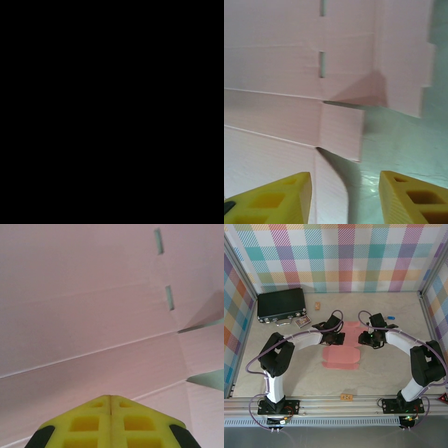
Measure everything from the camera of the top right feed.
Is the paper box at (278,70) beyond where the jaws end up after a 5.1 cm advance along their pointing direction?
Yes.
how about the paper box at (278,70), up or down from the gripper axis in the gripper cam?
Up.
The paper box at (278,70) sits on which side of the fingers, left or right?
Left.
